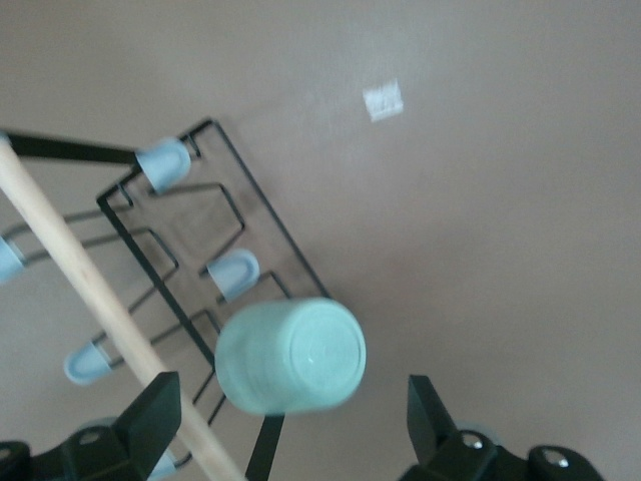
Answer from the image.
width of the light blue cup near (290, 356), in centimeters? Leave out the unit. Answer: 6.3
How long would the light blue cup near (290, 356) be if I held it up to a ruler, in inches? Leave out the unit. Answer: 3.6
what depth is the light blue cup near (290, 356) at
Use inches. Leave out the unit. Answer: 8.2
